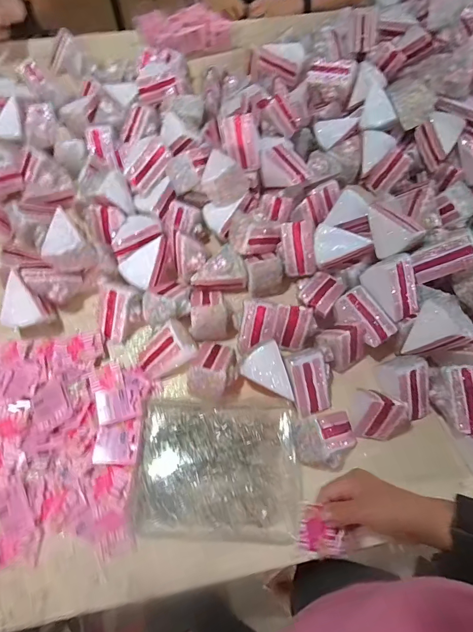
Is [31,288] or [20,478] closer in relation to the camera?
[20,478]

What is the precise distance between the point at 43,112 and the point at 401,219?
0.725 m

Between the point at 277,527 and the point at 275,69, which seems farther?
the point at 275,69

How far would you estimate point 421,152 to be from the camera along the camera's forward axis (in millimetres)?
692

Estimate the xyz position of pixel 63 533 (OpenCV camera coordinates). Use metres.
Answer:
(-0.224, 0.280, 0.476)

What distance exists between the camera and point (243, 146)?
0.627 metres

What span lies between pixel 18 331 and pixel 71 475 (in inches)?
9.83

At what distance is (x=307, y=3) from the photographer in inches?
46.38

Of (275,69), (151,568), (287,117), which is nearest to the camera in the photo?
(151,568)

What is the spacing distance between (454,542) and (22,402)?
0.564 metres

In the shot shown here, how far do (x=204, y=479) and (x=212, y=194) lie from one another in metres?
0.440

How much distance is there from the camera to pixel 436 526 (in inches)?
14.66

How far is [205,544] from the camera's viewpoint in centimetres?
48.0

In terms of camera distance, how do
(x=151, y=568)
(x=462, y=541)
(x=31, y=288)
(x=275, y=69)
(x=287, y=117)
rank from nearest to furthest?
(x=462, y=541), (x=151, y=568), (x=31, y=288), (x=287, y=117), (x=275, y=69)

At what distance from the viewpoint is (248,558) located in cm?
47.7

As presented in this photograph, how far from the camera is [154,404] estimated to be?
54.3 centimetres

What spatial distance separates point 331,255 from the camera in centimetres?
59.9

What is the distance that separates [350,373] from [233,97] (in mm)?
646

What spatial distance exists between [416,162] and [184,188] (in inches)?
17.89

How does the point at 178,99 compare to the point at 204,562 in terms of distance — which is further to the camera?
the point at 178,99

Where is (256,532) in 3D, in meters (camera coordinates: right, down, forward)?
(0.027, 0.287, 0.490)

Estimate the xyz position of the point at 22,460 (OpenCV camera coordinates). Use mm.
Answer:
(-298, 200, 512)

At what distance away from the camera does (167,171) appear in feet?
2.119
